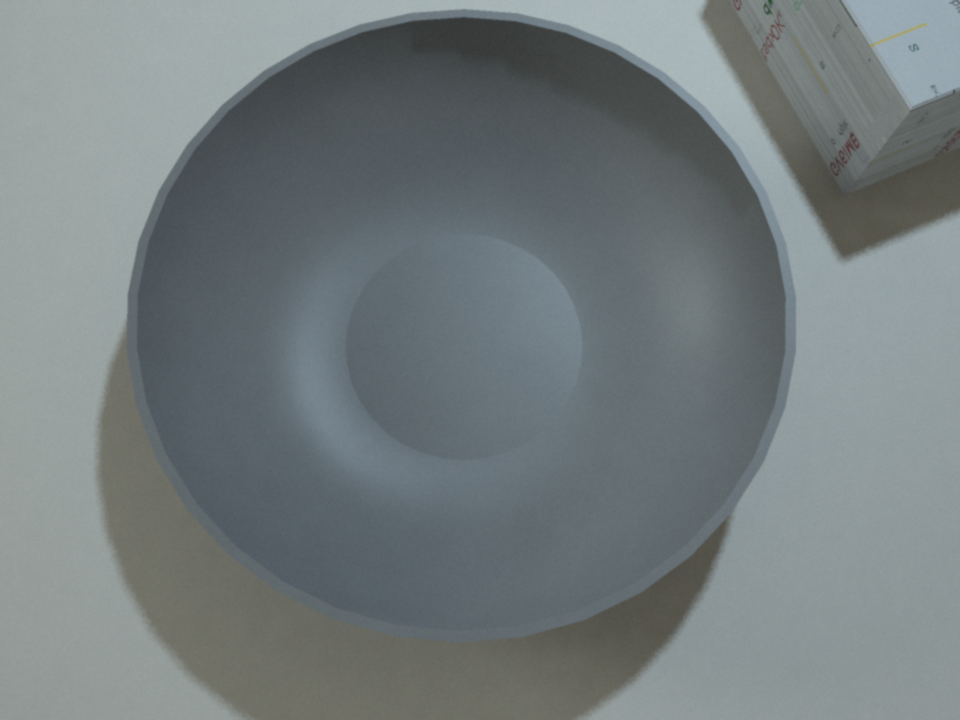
<question>What's the distance to the bowl seen at 461,325 from the camera position?
A) 0.73 m B) 0.34 m</question>
<answer>B)</answer>
<question>What's the distance to the surface at 594,424 from the camera position?
A) 0.49 m B) 0.33 m C) 0.22 m D) 0.15 m</question>
<answer>B)</answer>
<question>What's the distance to the surface at 216,367 from the camera position?
A) 0.53 m B) 0.32 m</question>
<answer>B)</answer>
<question>What's the distance to the surface at 279,300 from the camera position?
A) 0.56 m B) 0.34 m</question>
<answer>B)</answer>
<question>What's the distance to the surface at 346,226 from the camera position?
A) 0.35 m B) 2.75 m C) 0.70 m D) 1.38 m</question>
<answer>A)</answer>
<question>What's the distance to the surface at 907,26 from the camera position?
A) 0.31 m B) 0.45 m</question>
<answer>A)</answer>
